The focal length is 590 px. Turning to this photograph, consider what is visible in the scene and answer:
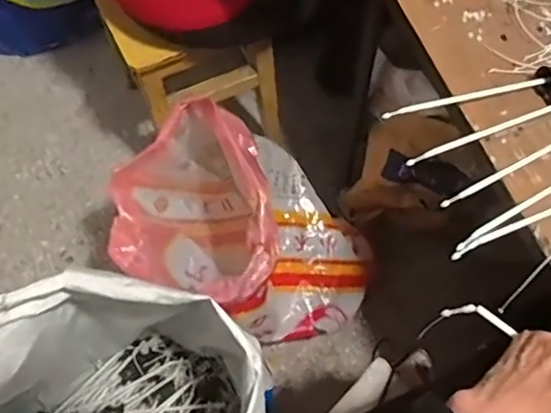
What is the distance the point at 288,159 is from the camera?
1.008 meters

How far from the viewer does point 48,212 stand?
126.2 cm

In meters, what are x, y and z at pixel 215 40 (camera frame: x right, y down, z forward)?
(-0.085, -0.236, 0.835)

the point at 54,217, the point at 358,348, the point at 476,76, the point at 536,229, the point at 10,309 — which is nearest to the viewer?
the point at 536,229

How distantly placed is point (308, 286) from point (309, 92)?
1.564 ft

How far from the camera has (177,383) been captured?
3.251ft

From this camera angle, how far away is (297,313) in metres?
0.994

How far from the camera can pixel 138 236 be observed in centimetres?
85.9

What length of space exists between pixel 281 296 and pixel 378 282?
198mm

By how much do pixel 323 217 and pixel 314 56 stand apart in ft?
1.266

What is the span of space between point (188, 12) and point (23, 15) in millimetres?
725

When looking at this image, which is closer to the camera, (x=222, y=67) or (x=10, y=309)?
(x=10, y=309)

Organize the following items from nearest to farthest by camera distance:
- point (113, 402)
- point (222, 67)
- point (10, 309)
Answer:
1. point (10, 309)
2. point (113, 402)
3. point (222, 67)

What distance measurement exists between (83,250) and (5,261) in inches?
5.90

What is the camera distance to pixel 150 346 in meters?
1.038

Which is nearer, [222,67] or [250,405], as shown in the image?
[250,405]

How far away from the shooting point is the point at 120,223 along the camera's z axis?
2.809 ft

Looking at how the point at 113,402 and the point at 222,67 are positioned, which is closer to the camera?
the point at 113,402

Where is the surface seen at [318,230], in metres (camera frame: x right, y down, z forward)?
(0.076, 0.041, 1.032)

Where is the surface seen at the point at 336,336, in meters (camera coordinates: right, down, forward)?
(0.119, 0.249, 1.143)

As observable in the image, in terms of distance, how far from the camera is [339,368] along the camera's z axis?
1.128 metres

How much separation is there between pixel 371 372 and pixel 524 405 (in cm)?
26.7

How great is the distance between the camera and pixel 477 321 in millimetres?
1000
